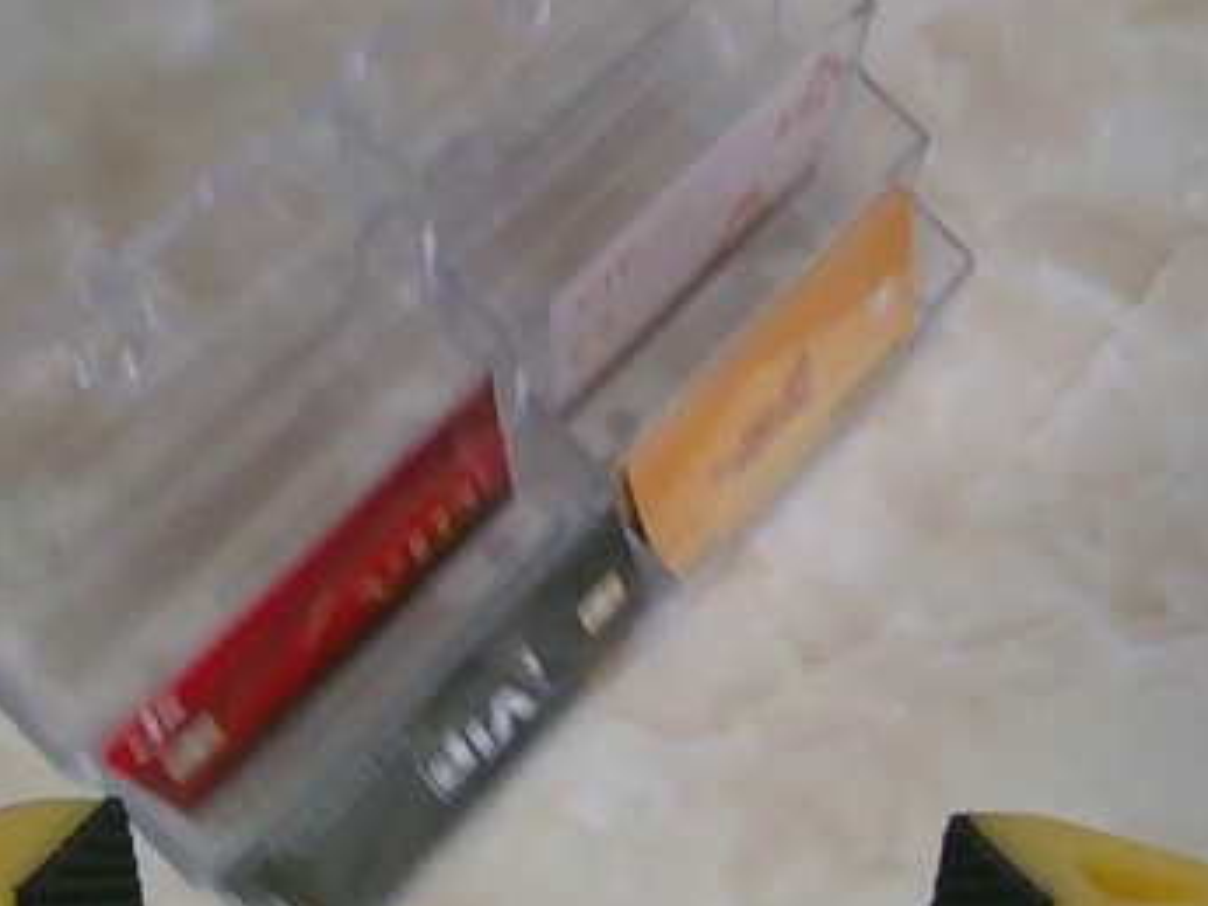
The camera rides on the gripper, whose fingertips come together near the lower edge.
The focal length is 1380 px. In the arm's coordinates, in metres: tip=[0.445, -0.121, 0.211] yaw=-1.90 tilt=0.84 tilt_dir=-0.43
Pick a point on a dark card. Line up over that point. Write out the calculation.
Dark card: at (467, 729)
Where the gripper would land: (420, 900)
Error right in the image ≈ 0.005 m
Error up in the image ≈ 0.028 m
Image right, in the arm's axes = (cos(yaw), sin(yaw)) = (cos(-1.90), sin(-1.90)) = (-0.323, -0.946)
Image up, in the arm's axes = (-sin(yaw), cos(yaw)) = (0.946, -0.323)
Move = error right · image right + error up · image up = 0.005 · (-0.323, -0.946) + 0.028 · (0.946, -0.323) = (0.025, -0.014) m
New position = tip + move = (0.445, -0.121) + (0.025, -0.014) = (0.470, -0.135) m
Length of the move = √(0.025² + (-0.014)²) = 0.029 m
Lined up before the move (within 0.02 m)? 0.029 ≥ 0.02, so no
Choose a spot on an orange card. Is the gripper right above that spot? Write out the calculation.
Orange card: at (779, 397)
Where the gripper would land: (420, 900)
Error right in the image ≈ 0.066 m
Error up in the image ≈ 0.095 m
Image right, in the arm's axes = (cos(yaw), sin(yaw)) = (cos(-1.90), sin(-1.90)) = (-0.323, -0.946)
Image up, in the arm's axes = (-sin(yaw), cos(yaw)) = (0.946, -0.323)
Move = error right · image right + error up · image up = 0.066 · (-0.323, -0.946) + 0.095 · (0.946, -0.323) = (0.069, -0.093) m
New position = tip + move = (0.445, -0.121) + (0.069, -0.093) = (0.514, -0.214) m
Length of the move = √(0.069² + (-0.093)²) = 0.116 m
Lined up (within 0.02 m)? 0.116 ≥ 0.02, so no
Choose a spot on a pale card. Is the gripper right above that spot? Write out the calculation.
Pale card: at (674, 222)
Where the gripper would land: (420, 900)
Error right in the image ≈ 0.038 m
Error up in the image ≈ 0.117 m
Image right, in the arm's axes = (cos(yaw), sin(yaw)) = (cos(-1.90), sin(-1.90)) = (-0.323, -0.946)
Image up, in the arm's axes = (-sin(yaw), cos(yaw)) = (0.946, -0.323)
Move = error right · image right + error up · image up = 0.038 · (-0.323, -0.946) + 0.117 · (0.946, -0.323) = (0.098, -0.074) m
New position = tip + move = (0.445, -0.121) + (0.098, -0.074) = (0.543, -0.195) m
Length of the move = √(0.098² + (-0.074)²) = 0.123 m
Lined up (within 0.02 m)? 0.123 ≥ 0.02, so no
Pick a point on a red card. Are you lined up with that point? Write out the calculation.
Red card: at (327, 606)
Where the gripper would land: (420, 900)
Error right in the image ≈ -0.020 m
Error up in the image ≈ 0.046 m
Image right, in the arm's axes = (cos(yaw), sin(yaw)) = (cos(-1.90), sin(-1.90)) = (-0.323, -0.946)
Image up, in the arm's axes = (-sin(yaw), cos(yaw)) = (0.946, -0.323)
Move = error right · image right + error up · image up = -0.020 · (-0.323, -0.946) + 0.046 · (0.946, -0.323) = (0.050, 0.004) m
New position = tip + move = (0.445, -0.121) + (0.050, 0.004) = (0.495, -0.117) m
Length of the move = √(0.050² + 0.004²) = 0.050 m
Lined up (within 0.02 m)? 0.050 ≥ 0.02, so no
